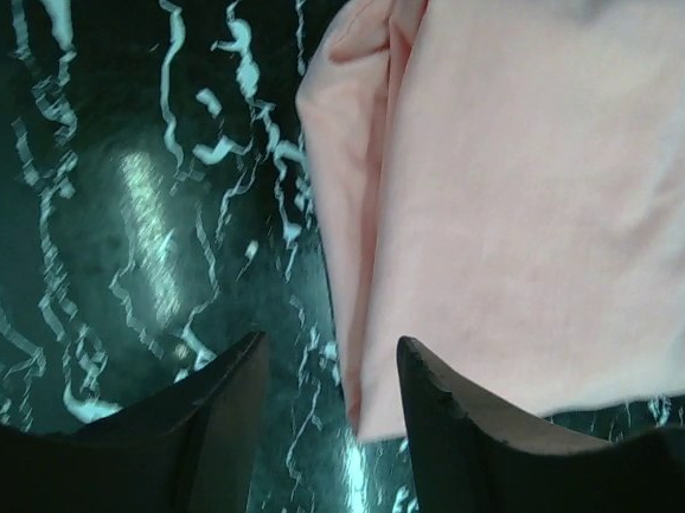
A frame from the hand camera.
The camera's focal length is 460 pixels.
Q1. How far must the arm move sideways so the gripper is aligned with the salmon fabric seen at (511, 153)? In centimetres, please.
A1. 7.4 centimetres to the right

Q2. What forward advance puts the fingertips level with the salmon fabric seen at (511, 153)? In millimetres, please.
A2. 87 millimetres

